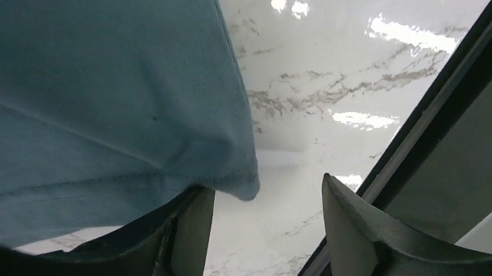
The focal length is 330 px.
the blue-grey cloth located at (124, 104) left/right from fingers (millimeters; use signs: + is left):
51
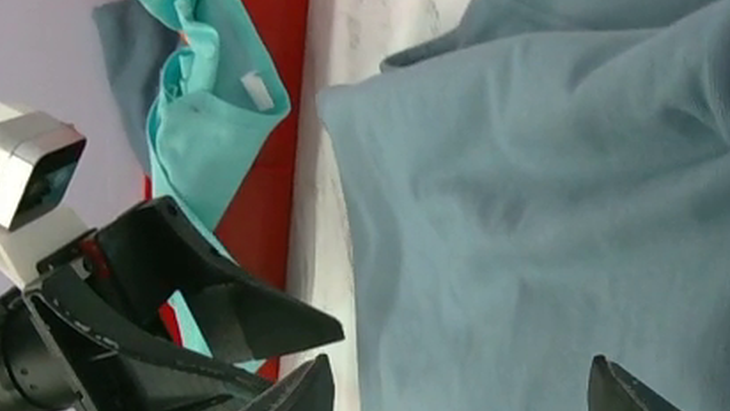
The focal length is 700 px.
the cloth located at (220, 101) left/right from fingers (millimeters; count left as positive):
163
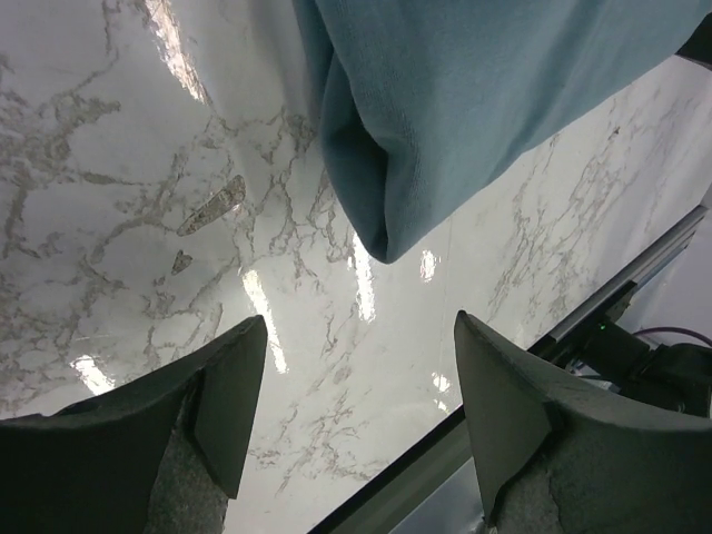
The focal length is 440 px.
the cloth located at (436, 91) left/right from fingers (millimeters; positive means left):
-21
